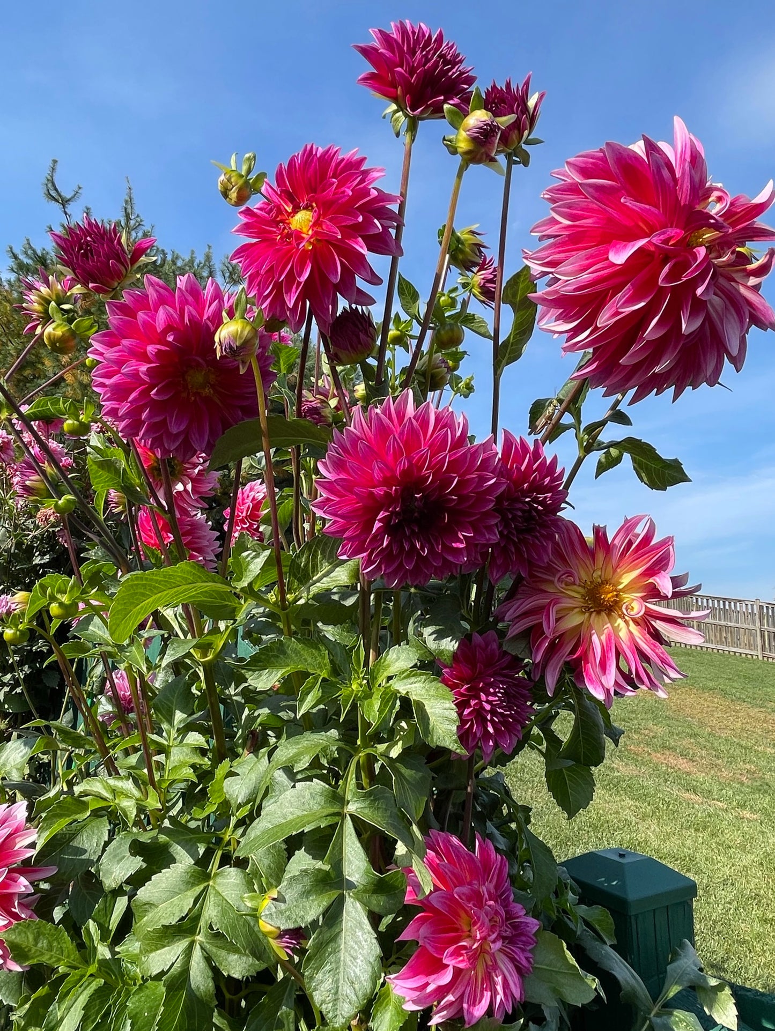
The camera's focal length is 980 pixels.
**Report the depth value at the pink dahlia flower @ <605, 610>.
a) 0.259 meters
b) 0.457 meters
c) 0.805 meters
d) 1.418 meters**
c

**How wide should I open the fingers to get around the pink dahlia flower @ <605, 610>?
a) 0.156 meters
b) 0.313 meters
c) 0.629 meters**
a

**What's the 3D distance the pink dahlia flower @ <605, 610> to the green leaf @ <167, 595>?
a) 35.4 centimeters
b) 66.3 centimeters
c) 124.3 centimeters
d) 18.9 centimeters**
a

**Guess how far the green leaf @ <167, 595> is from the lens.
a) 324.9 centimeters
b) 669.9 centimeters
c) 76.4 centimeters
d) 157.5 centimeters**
c

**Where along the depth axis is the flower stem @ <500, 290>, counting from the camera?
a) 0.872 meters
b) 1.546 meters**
a

